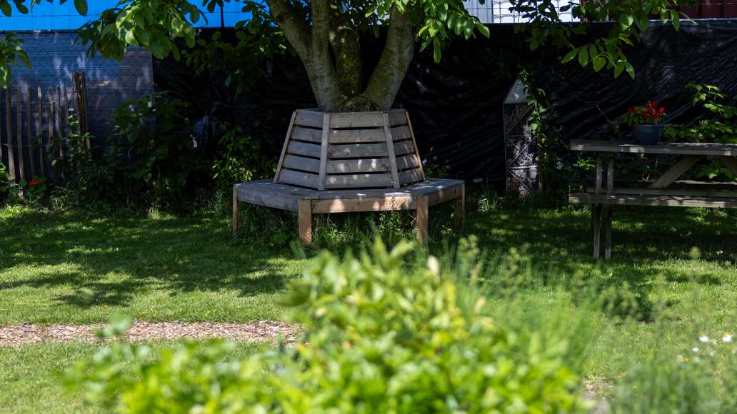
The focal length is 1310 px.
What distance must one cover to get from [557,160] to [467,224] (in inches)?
75.1

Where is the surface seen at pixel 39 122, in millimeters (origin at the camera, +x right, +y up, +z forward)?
(-3324, 856, 13541)

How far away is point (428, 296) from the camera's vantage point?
11.2 feet

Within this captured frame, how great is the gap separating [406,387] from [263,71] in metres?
10.6

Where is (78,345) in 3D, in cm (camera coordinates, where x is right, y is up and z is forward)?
(-155, -74, 713)

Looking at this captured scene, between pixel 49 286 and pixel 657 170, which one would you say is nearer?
pixel 49 286

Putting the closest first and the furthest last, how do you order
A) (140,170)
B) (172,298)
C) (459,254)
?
(459,254) < (172,298) < (140,170)

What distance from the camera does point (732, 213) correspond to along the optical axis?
12.3 metres

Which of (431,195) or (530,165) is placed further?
(530,165)

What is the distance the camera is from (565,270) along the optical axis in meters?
8.97

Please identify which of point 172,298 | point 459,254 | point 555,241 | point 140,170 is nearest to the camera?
point 459,254

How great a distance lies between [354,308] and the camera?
341cm

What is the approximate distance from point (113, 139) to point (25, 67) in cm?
139

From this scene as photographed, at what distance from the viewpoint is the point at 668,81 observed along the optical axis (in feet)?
43.2

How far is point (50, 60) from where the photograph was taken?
13.9m

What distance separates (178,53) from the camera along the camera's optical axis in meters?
9.17

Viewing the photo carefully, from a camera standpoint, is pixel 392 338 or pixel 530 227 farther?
pixel 530 227

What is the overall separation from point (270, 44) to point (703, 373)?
9340 millimetres

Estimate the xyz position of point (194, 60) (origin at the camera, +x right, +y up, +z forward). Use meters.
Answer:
(-1.69, 1.43, 12.98)

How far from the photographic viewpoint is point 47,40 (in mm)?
13931

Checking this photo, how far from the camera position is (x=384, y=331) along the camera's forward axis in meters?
3.35

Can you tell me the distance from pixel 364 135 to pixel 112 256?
2272 millimetres

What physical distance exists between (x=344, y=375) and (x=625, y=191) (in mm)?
7194
